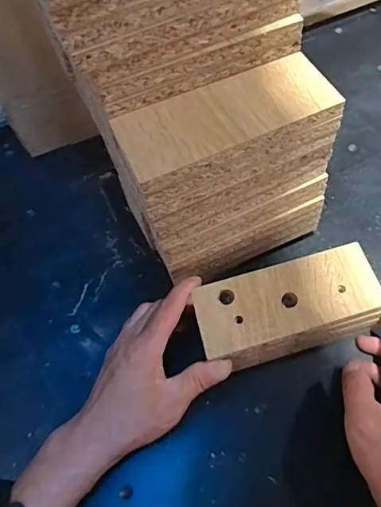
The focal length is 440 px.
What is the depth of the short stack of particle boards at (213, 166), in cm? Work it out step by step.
Edges: (130, 175), (344, 99)
Actual size ≈ 21.0 cm
Size in pixels = √((344 − 130)² + (175 − 99)²) = 227 px
Depth = focal length × actual size ÷ size in pixels = 440 × 21.0 ÷ 227 = 40.7 cm
